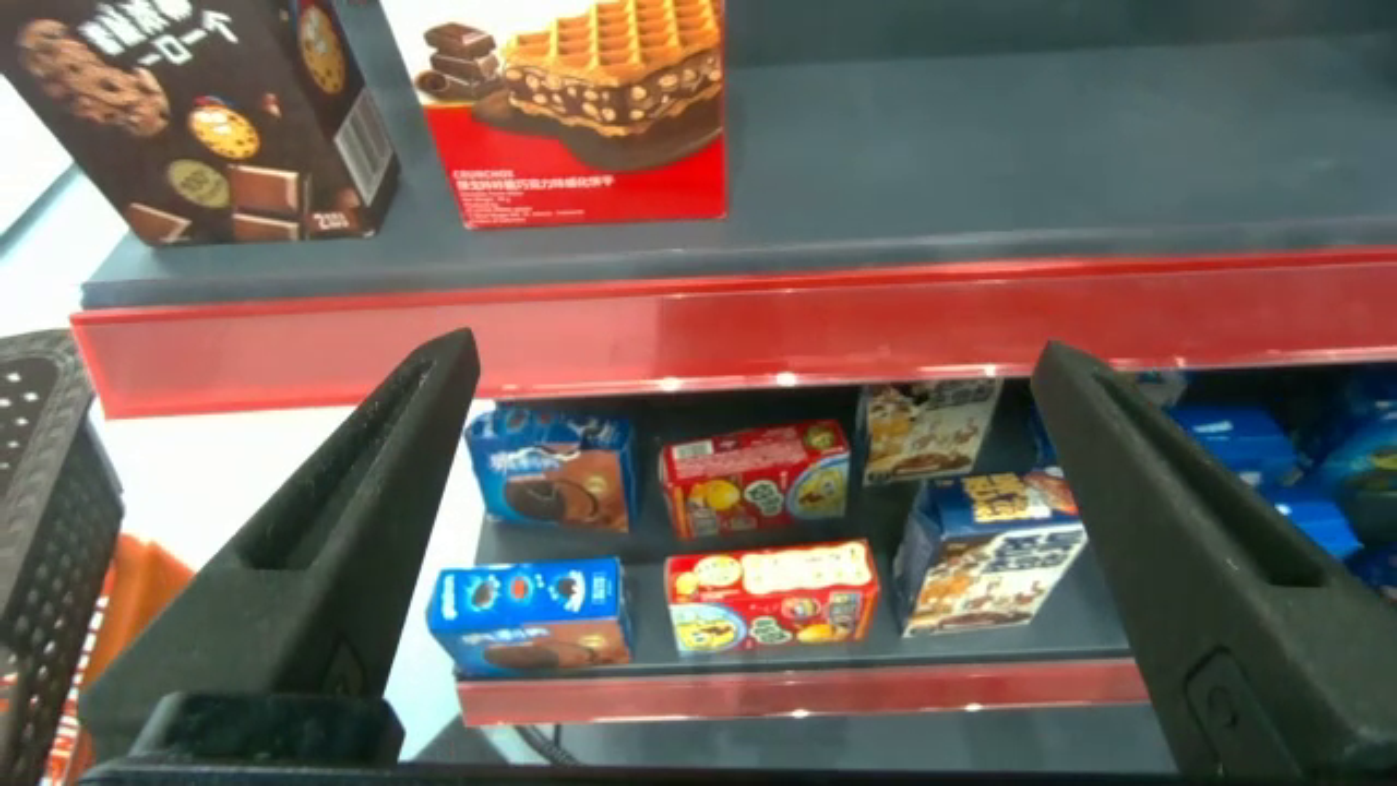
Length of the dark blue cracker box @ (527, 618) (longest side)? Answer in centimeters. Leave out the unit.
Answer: 13.3
